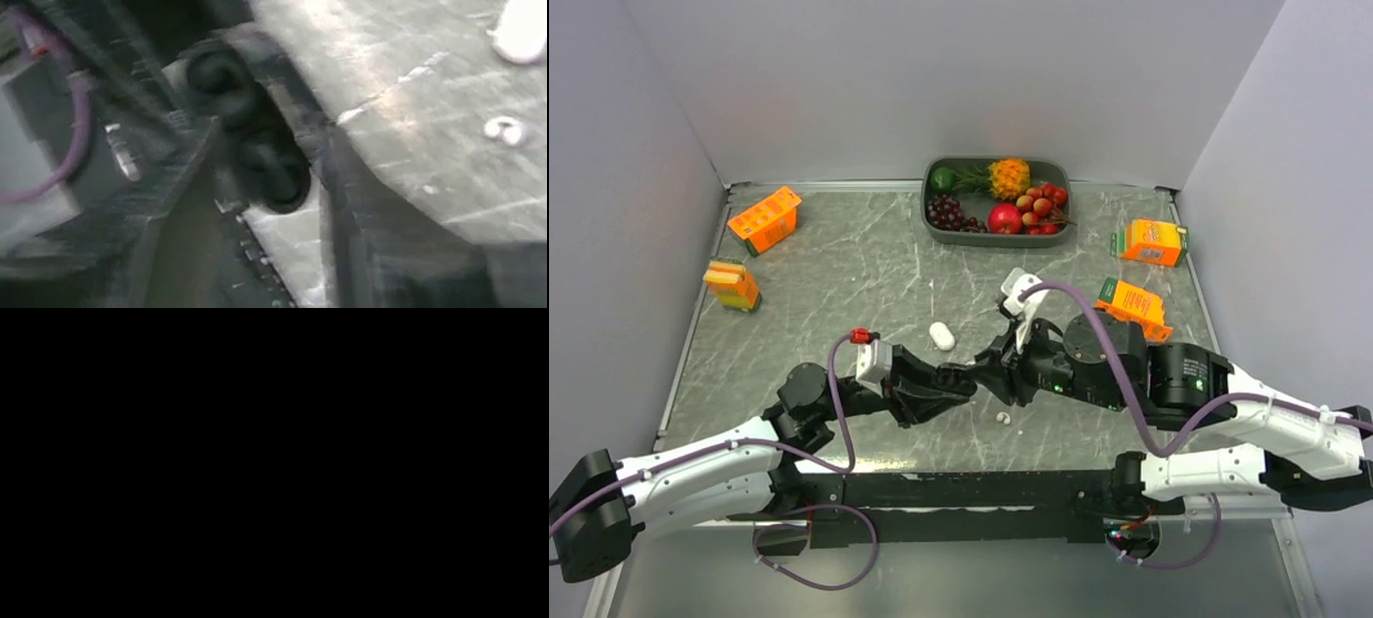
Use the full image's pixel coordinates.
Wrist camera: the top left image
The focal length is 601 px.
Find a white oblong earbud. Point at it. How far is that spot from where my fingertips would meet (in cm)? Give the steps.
Where the fingertips would meet: pixel (268, 139), depth ≈ 14.9 cm
White oblong earbud: pixel (513, 134), depth ≈ 46.7 cm
Forward = object depth - fingertip depth = 46.7 - 14.9 = 31.8 cm
Right of the fingertips ≈ 17.9 cm
Down from the fingertips ≈ 3.6 cm
Distance = √(forward² + right² + down²) = √(31.8² + 17.9² + 3.6²) = 36.7 cm
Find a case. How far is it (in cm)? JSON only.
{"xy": [257, 151], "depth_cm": 20.5}
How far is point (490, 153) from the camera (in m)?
0.47
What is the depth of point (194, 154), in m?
0.12
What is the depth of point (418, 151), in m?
0.48
